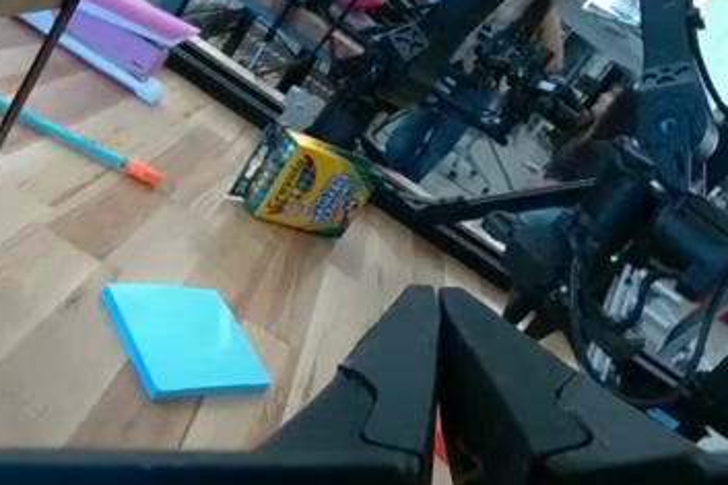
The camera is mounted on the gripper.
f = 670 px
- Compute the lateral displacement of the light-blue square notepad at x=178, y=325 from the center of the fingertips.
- 0.127 metres to the left
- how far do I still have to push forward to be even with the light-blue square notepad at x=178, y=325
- About 0.231 metres
